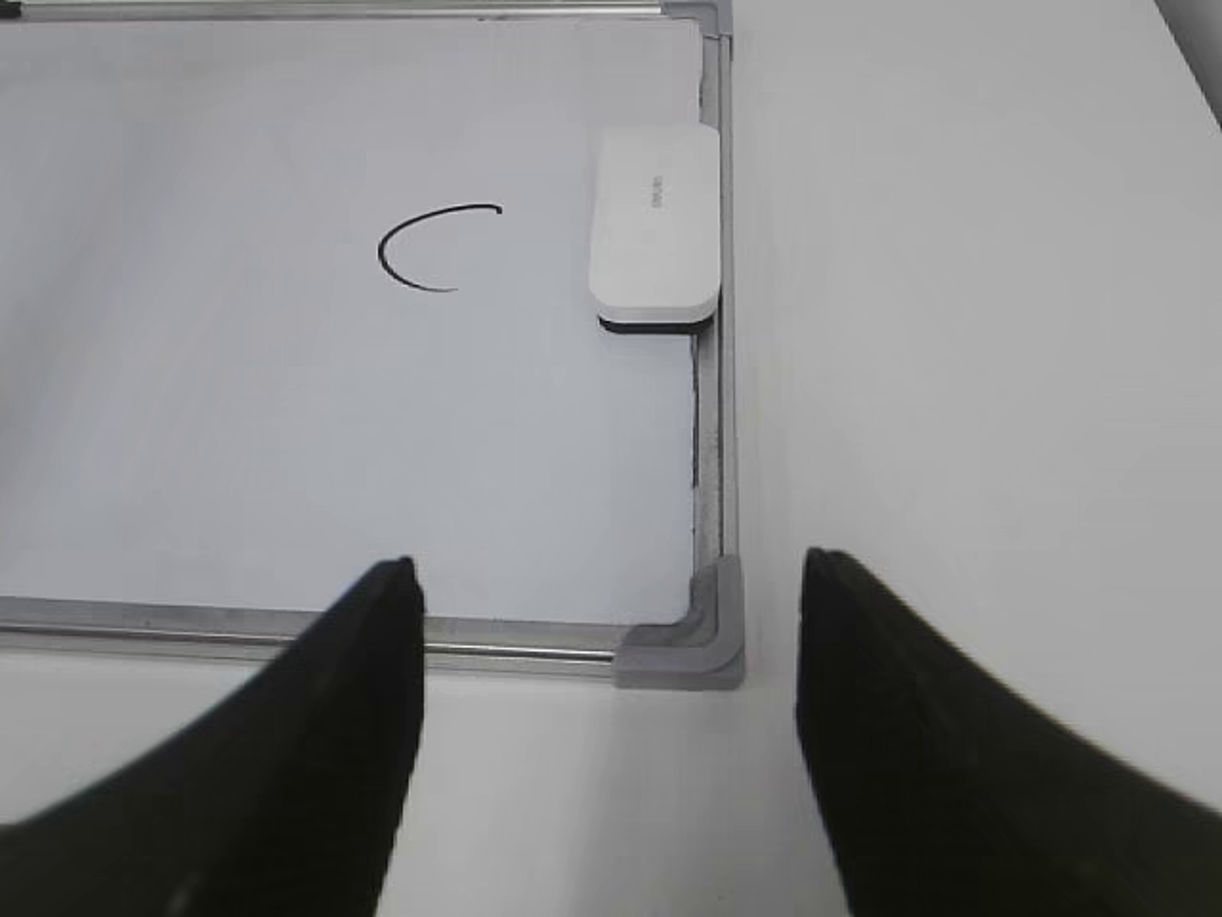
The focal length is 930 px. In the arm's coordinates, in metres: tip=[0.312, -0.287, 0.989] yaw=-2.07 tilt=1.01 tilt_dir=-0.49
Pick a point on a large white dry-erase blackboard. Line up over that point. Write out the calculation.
Large white dry-erase blackboard: pixel (252, 405)
Where the gripper would land: (609, 879)
Offset right in the picture ≈ -0.156 m
Offset up in the picture ≈ 0.198 m
Picture right, in the arm's axes = (cos(yaw), sin(yaw)) = (cos(-2.07), sin(-2.07)) = (-0.479, -0.878)
Picture up, in the arm's axes = (-sin(yaw), cos(yaw)) = (0.878, -0.479)
Move = offset right · picture right + offset up · picture up = -0.156 · (-0.479, -0.878) + 0.198 · (0.878, -0.479) = (0.249, 0.042) m
New position = tip + move = (0.312, -0.287) + (0.249, 0.042) = (0.561, -0.245) m
Length of the move = √(0.249² + 0.042²) = 0.253 m
Lined up to begin with (within 0.02 m)? 0.253 ≥ 0.02, so no
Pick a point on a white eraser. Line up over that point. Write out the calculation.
White eraser: pixel (655, 239)
Where the gripper would land: (609, 879)
Offset right in the picture ≈ 0.027 m
Offset up in the picture ≈ 0.268 m
Picture right, in the arm's axes = (cos(yaw), sin(yaw)) = (cos(-2.07), sin(-2.07)) = (-0.479, -0.878)
Picture up, in the arm's axes = (-sin(yaw), cos(yaw)) = (0.878, -0.479)
Move = offset right · picture right + offset up · picture up = 0.027 · (-0.479, -0.878) + 0.268 · (0.878, -0.479) = (0.222, -0.152) m
New position = tip + move = (0.312, -0.287) + (0.222, -0.152) = (0.534, -0.439) m
Length of the move = √(0.222² + (-0.152)²) = 0.269 m
Lined up to begin with (within 0.02 m)? 0.269 ≥ 0.02, so no
